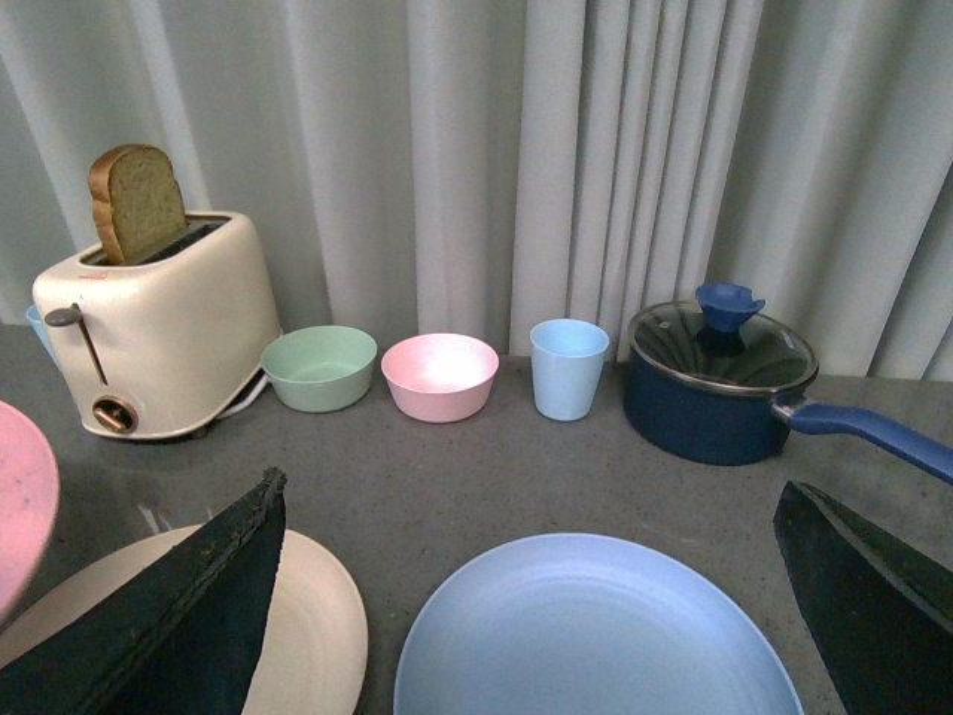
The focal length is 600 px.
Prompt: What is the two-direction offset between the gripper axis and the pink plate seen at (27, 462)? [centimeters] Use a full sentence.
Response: Aligning the claw with the pink plate seen at (27, 462) in the end effector's frame takes 28.1 centimeters left and 15.9 centimeters down.

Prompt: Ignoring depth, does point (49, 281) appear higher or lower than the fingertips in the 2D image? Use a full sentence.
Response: Point (49, 281) is higher in the 2D image.

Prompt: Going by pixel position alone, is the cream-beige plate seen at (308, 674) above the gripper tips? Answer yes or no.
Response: No.

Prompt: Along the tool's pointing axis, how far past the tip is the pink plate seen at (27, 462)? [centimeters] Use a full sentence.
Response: The remaining forward travel before the fingers are even with the pink plate seen at (27, 462) is 20.1 centimeters.

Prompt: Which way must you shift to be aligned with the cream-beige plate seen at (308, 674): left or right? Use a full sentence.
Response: To line up with the cream-beige plate seen at (308, 674), the gripper must shift left.

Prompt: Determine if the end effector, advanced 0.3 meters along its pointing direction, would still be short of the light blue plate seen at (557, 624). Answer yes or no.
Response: no

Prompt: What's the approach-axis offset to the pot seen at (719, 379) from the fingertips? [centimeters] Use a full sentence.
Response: The remaining forward travel before the fingers are even with the pot seen at (719, 379) is 34.5 centimeters.

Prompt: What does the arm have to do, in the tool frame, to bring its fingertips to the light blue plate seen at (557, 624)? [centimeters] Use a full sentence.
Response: In the end effector's own frame, reaching the light blue plate seen at (557, 624) takes a move of 4.4 centimeters right, 27.0 centimeters down and 17.3 centimeters forward.

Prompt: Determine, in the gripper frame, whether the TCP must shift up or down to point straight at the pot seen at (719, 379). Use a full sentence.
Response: In gripper coordinates, pointing straight at the pot seen at (719, 379) requires the gripper to move down.

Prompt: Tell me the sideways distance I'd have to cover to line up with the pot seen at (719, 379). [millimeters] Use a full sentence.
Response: With respect to the gripper tips, the lateral displacement of the pot seen at (719, 379) is 193 millimeters right.

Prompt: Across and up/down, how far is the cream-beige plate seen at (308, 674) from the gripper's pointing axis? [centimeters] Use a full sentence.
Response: Aligning the claw with the cream-beige plate seen at (308, 674) in the gripper's frame takes 10.8 centimeters left and 26.2 centimeters down.

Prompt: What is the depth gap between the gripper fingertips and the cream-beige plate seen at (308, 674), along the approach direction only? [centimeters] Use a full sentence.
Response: Along where the gripper points, the separation between its tips and the cream-beige plate seen at (308, 674) is 13.3 centimeters.

